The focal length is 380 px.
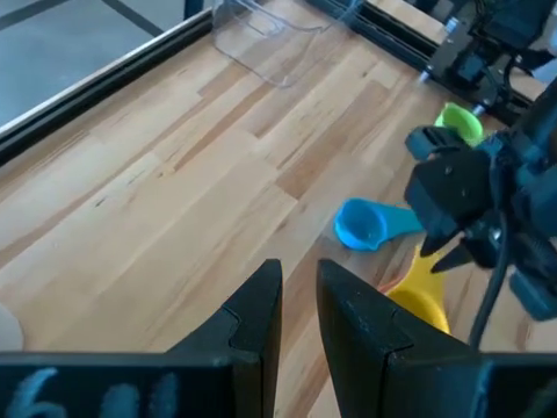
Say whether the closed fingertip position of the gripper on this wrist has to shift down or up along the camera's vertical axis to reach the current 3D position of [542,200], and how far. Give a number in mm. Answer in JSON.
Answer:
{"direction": "up", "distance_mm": 24}

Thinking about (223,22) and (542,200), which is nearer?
(542,200)

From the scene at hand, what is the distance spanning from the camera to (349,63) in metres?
0.632

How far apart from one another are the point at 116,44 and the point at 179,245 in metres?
1.647

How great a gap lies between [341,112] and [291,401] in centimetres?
40.0

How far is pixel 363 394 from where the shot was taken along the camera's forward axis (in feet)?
0.230

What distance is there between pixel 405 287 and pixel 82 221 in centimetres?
33.7

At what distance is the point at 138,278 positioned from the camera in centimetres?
37.3

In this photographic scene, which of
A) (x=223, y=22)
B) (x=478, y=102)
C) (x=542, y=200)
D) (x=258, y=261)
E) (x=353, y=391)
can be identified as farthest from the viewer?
(x=478, y=102)

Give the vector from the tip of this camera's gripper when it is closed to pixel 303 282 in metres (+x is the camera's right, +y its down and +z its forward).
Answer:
(0.020, 0.061, 0.305)

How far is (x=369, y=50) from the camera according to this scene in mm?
665

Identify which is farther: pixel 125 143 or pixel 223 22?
pixel 223 22

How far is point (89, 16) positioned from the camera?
5.752 ft

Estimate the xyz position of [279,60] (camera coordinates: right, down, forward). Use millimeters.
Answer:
(0, -231, 588)

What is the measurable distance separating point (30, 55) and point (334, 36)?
1.484 meters

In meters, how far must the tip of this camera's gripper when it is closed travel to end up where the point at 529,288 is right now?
0.217

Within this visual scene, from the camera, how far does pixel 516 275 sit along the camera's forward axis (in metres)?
0.260

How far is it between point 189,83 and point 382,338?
20.50 inches

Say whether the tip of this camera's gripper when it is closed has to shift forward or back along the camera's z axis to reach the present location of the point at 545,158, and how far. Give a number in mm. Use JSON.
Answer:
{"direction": "forward", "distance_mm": 129}

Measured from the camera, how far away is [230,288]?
1.282 feet

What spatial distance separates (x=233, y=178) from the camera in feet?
1.513

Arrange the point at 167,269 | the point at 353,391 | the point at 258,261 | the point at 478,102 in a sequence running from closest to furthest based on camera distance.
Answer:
the point at 353,391, the point at 167,269, the point at 258,261, the point at 478,102

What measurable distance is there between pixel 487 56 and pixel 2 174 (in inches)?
27.32

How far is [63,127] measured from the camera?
0.440 metres

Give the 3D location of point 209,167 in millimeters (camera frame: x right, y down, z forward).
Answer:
(-85, -51, 461)

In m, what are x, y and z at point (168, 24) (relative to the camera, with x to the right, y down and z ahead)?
(-0.548, -0.917, 1.857)

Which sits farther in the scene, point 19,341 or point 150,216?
point 150,216
